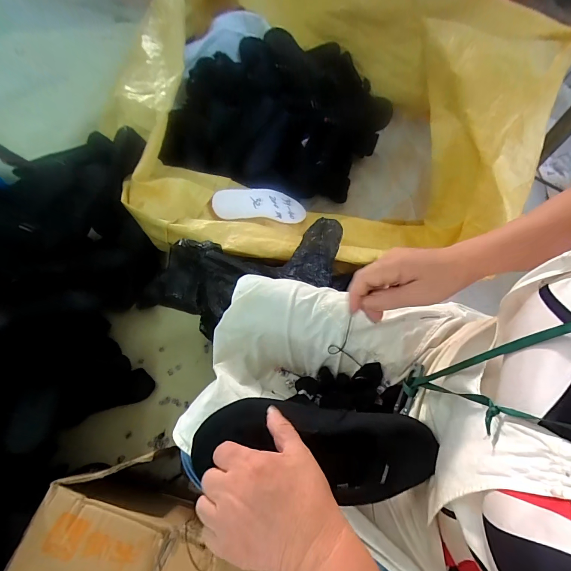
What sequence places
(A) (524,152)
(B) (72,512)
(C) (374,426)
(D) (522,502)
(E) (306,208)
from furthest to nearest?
(E) (306,208)
(A) (524,152)
(B) (72,512)
(C) (374,426)
(D) (522,502)

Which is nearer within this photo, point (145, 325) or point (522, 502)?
point (522, 502)

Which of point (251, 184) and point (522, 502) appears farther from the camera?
point (251, 184)

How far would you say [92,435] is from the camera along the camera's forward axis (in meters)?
0.74

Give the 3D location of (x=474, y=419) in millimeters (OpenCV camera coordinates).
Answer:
(161, 113, 277)

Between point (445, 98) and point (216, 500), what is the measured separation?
1.01 m

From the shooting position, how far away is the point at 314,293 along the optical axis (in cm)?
47.4

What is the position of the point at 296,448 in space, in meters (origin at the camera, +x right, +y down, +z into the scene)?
(0.010, 0.151, 0.301)

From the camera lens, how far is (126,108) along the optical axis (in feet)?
2.77

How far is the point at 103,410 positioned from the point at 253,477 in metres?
0.66

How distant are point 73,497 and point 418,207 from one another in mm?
1110

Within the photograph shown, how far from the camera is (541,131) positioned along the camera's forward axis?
692mm

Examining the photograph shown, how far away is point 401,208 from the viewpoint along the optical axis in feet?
3.51

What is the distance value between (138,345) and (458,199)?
3.091 feet

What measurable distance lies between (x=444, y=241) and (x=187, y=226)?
0.65 m

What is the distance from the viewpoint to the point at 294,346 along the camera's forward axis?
0.46 m

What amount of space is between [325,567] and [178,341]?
28.16 inches

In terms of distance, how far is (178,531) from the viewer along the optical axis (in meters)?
0.48

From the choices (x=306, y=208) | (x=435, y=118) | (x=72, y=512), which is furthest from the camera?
(x=306, y=208)

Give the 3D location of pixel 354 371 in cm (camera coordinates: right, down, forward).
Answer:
(9.4, 11.7, 44.7)

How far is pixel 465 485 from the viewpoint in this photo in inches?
9.78

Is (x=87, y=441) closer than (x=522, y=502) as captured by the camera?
No

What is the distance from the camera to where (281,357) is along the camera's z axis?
0.48 m
